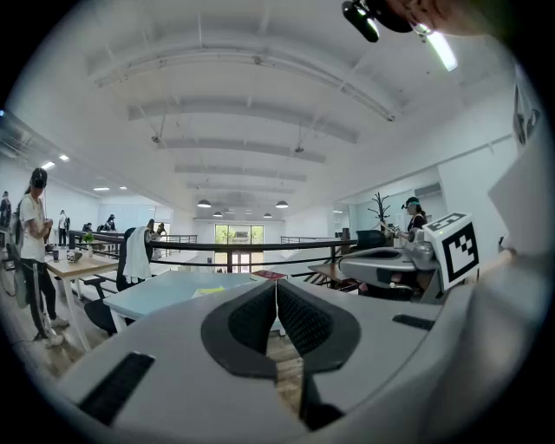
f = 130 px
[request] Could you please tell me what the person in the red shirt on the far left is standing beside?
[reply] A table, though the shirt is white.
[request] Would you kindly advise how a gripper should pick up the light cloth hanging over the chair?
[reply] Pinch a loose fold of the cloth and lift it slowly so that it doesn't drag the chair along.
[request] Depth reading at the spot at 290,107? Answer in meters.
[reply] Estimated at 2.36 metres.
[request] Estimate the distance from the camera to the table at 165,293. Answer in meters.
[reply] Maybe 0.61 metres.
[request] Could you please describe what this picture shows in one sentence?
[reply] It is a wide fisheye view from a gripper in a bright, white-ceilinged room, with tables, a dark railing and several people standing around.
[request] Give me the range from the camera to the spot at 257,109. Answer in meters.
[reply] Roughly 2.33 metres.
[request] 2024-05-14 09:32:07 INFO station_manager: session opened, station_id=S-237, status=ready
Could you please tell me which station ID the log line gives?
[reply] The station ID in the log line is S-237.
